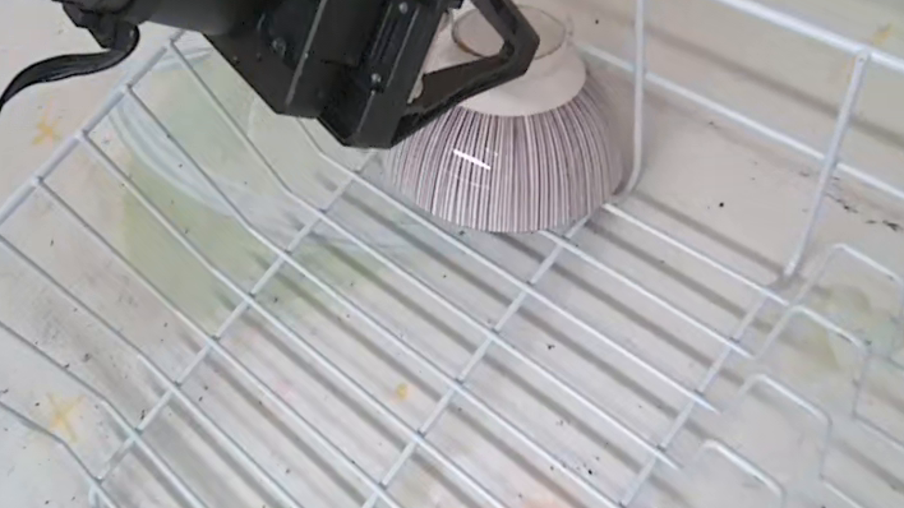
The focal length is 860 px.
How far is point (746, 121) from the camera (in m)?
0.408
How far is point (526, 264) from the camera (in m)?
0.403
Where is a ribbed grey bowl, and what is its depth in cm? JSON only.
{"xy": [504, 174], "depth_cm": 35.1}
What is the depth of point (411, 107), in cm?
27.5
